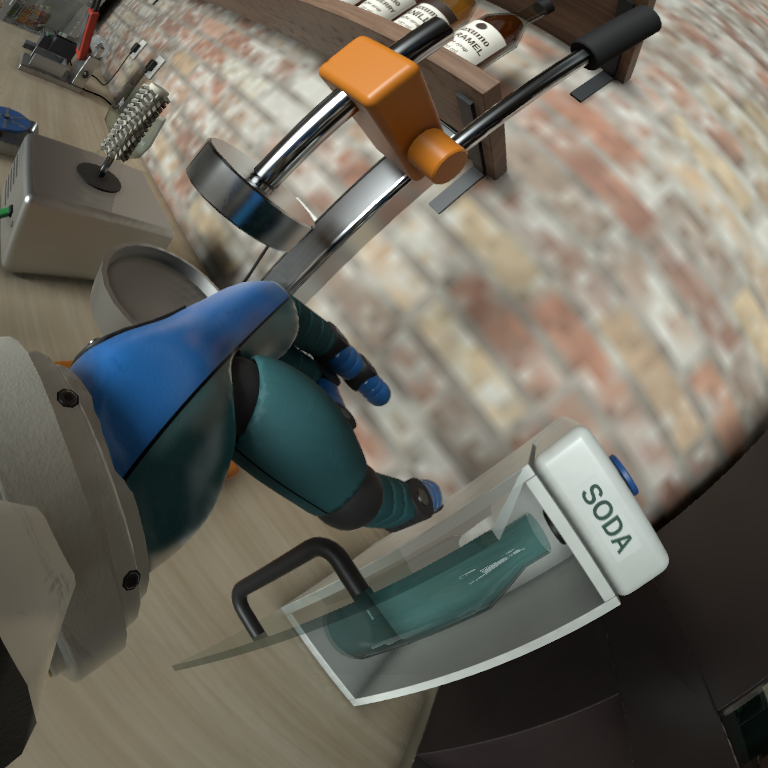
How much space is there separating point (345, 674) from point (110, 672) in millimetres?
240

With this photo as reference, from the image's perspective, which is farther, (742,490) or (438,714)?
(438,714)

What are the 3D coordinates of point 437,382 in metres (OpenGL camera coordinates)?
(0.080, 0.002, -0.549)

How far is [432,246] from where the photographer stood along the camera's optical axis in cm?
53.4

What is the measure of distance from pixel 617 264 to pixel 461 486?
16.20 inches

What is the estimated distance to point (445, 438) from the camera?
1.811ft

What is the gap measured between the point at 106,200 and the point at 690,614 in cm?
78.2

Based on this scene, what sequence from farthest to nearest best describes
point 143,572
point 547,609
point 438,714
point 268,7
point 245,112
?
point 245,112
point 268,7
point 438,714
point 547,609
point 143,572

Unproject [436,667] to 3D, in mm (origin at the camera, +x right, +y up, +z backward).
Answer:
(50, -271, -280)

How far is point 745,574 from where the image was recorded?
184 mm

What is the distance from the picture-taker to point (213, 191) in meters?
0.157

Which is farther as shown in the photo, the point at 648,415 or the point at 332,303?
the point at 332,303

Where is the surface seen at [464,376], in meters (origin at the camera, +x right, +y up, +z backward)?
(0.118, 0.011, -0.536)

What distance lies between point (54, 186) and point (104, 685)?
0.492m

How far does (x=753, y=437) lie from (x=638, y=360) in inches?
10.51

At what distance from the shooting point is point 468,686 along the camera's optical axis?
0.337 m

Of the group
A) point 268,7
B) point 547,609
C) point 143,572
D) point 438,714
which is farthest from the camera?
point 268,7

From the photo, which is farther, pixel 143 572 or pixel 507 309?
pixel 507 309

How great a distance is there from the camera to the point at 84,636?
3.0 cm

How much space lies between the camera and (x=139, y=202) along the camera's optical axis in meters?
0.404

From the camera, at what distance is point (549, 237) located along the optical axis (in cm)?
47.7

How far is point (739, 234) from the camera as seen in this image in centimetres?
36.4

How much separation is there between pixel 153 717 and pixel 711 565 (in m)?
0.503
